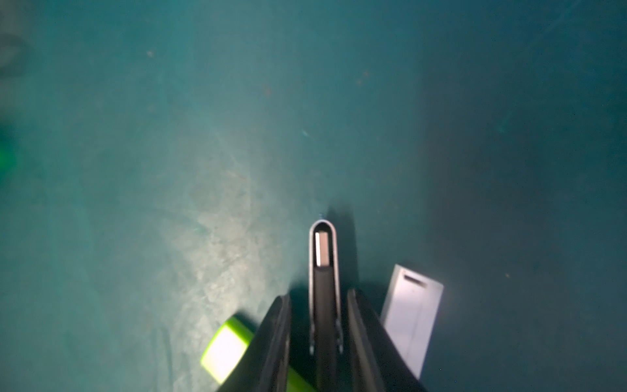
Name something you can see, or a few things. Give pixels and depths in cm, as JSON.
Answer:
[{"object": "black swivel flash drive", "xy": [322, 288], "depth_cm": 9.1}, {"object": "pale grey flat rectangular drive", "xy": [412, 315], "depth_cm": 9.2}, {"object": "lime-green rectangular flash drive", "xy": [225, 351], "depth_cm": 8.9}]

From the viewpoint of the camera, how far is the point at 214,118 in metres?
0.12

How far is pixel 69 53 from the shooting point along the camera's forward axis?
127 mm

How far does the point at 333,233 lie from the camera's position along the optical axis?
0.324ft

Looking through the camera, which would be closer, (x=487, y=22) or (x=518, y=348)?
(x=518, y=348)

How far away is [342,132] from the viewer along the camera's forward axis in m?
0.11

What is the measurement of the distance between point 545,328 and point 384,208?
0.260 feet

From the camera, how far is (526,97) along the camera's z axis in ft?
0.35

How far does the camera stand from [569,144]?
10.2cm

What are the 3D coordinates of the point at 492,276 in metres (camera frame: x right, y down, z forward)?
(0.079, 0.036, 0.096)

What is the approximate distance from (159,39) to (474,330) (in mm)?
209

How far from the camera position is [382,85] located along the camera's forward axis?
0.11m

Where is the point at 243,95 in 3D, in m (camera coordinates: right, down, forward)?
(-0.036, -0.046, 0.117)

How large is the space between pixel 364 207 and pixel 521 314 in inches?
3.04

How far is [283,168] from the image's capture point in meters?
0.11

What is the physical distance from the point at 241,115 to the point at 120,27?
0.09m

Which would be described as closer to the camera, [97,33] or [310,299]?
[310,299]
